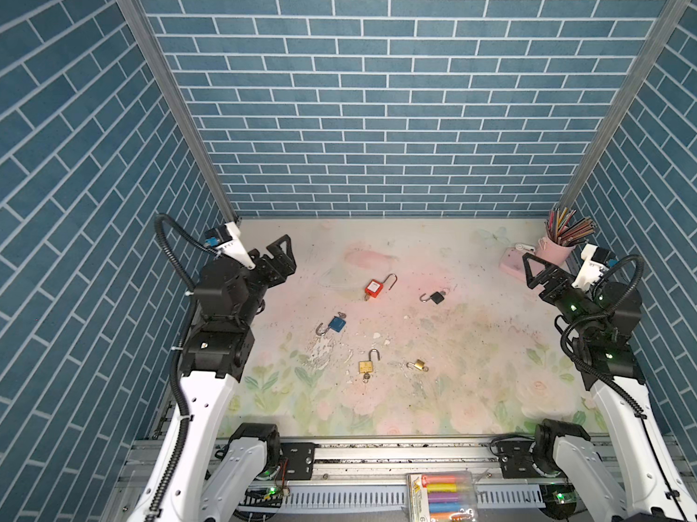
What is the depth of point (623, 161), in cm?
94.5
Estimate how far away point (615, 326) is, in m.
0.537
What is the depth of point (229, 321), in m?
0.514
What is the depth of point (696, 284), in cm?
72.2
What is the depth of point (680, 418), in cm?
77.2
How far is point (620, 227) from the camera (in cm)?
94.8
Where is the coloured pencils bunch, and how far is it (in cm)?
(562, 225), 106.0 cm
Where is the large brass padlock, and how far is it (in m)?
(364, 366), 0.886 m
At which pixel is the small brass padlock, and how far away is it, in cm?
(420, 364), 89.1 cm
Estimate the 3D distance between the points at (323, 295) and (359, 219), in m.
0.354
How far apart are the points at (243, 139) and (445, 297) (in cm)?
77.4
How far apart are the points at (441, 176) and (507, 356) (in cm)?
58.5
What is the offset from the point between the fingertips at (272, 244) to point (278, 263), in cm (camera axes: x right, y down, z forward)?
3.6, 3.6, -7.7
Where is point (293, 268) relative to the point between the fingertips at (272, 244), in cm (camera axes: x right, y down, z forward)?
6.1, 4.6, -6.9
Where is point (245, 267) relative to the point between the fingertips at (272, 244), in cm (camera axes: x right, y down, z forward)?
-1.9, 4.4, -9.2
